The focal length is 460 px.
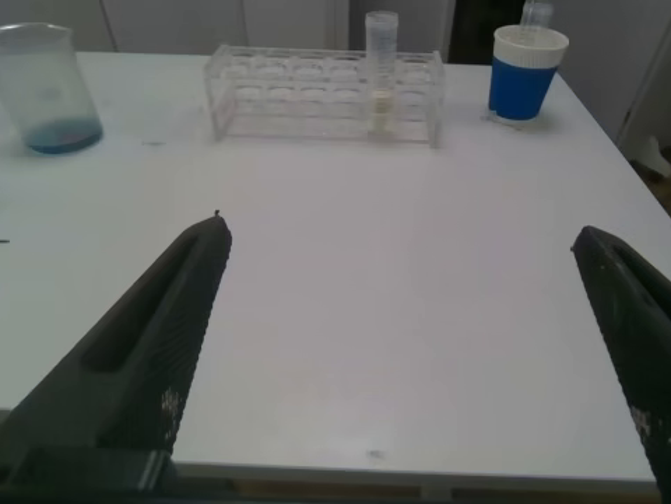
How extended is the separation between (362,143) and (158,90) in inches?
11.31

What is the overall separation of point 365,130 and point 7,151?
365 millimetres

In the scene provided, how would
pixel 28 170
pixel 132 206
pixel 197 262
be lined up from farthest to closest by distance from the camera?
pixel 28 170, pixel 132 206, pixel 197 262

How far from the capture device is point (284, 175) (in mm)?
436

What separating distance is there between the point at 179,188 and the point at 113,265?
4.09 inches

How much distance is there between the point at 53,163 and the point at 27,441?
1.552 ft

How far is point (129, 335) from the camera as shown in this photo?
0.08m

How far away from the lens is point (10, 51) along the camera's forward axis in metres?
0.41

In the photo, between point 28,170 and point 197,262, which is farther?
point 28,170

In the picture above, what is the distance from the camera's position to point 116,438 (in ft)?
0.22

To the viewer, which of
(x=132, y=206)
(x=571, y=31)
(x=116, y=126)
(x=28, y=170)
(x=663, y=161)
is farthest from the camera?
(x=663, y=161)

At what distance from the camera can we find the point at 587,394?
25.8cm

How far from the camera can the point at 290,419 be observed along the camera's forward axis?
0.26 m

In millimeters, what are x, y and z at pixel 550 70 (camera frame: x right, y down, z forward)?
(230, -194, 471)

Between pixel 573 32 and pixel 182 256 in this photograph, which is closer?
pixel 182 256

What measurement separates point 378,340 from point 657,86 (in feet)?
5.44

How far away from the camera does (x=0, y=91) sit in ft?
1.42

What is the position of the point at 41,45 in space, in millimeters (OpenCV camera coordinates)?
(-256, -180, 411)

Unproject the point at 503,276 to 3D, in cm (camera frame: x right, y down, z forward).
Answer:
(12.6, 1.8, 33.1)

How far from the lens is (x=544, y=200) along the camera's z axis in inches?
15.75

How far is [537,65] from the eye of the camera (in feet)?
1.51

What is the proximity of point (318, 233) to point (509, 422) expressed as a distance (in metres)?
0.20

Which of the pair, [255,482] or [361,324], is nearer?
[255,482]
